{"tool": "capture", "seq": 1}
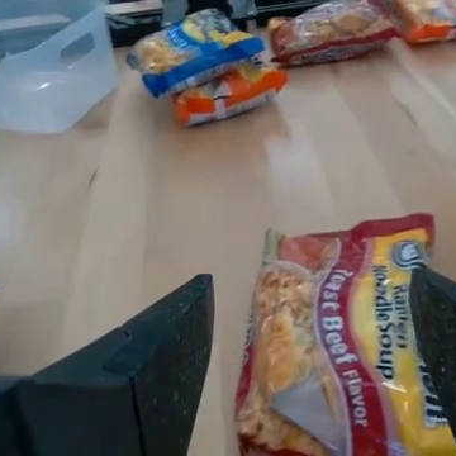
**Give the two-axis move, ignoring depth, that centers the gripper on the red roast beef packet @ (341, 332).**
2.3 centimetres right, 5.8 centimetres down

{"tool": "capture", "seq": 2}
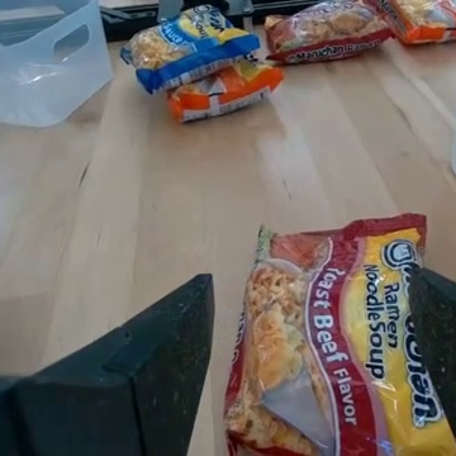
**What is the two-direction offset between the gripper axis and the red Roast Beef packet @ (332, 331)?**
1.9 centimetres right, 5.8 centimetres down

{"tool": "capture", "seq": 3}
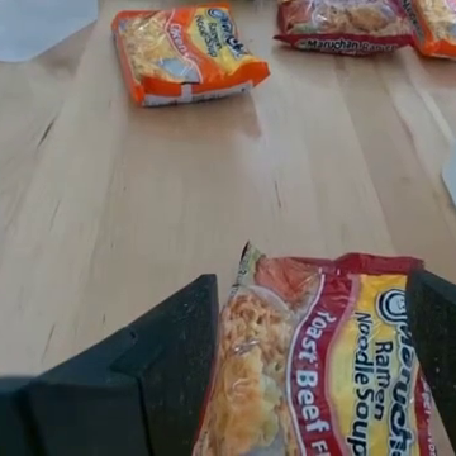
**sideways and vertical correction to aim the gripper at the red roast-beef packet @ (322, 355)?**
1.3 centimetres right, 6.1 centimetres down

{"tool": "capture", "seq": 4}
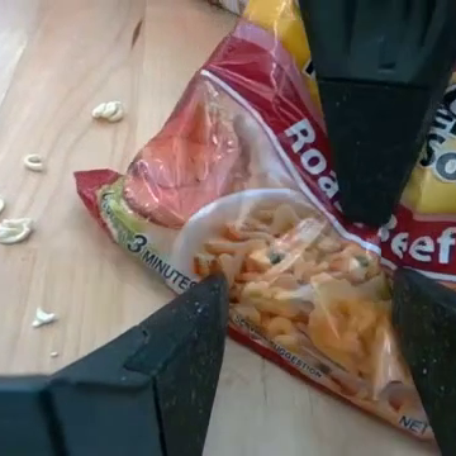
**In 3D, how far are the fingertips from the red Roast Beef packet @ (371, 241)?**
2.3 centimetres

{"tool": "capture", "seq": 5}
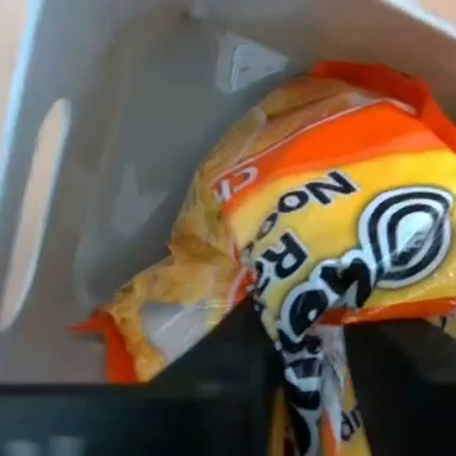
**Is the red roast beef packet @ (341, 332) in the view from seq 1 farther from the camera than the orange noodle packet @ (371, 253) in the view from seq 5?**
yes

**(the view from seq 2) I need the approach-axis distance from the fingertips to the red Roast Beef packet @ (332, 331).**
6.8 centimetres

